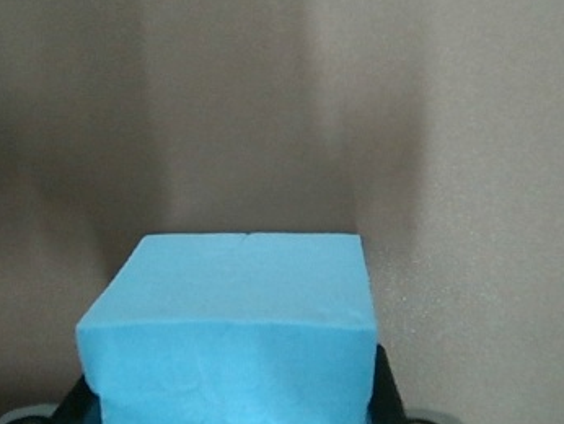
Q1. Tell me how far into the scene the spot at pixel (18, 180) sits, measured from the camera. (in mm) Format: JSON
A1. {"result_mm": 179}

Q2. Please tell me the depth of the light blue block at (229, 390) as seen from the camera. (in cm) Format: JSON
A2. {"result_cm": 13.2}

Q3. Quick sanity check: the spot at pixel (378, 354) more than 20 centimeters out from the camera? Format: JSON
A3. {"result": false}

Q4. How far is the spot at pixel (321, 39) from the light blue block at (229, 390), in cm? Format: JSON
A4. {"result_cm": 9.1}

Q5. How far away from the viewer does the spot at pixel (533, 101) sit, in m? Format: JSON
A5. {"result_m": 0.169}

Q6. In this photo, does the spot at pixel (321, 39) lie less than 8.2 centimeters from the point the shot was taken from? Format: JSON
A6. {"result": false}

